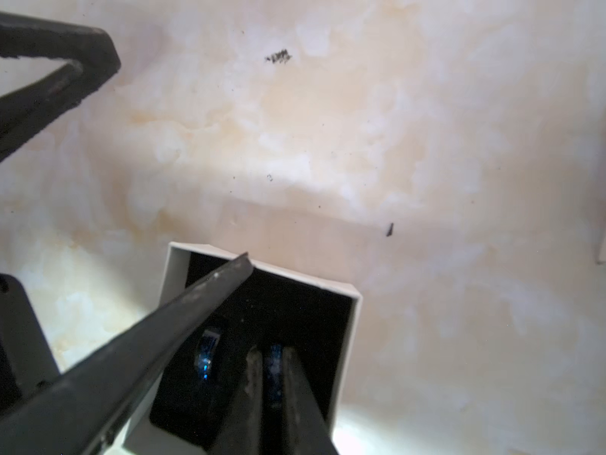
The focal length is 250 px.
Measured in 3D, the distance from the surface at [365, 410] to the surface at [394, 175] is 10 centimetres.
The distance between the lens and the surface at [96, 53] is 9 centimetres.
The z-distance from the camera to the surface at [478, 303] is 12 centimetres.
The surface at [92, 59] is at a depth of 9 centimetres.
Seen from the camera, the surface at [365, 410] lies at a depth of 12 centimetres.
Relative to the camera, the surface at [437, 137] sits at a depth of 12 centimetres.
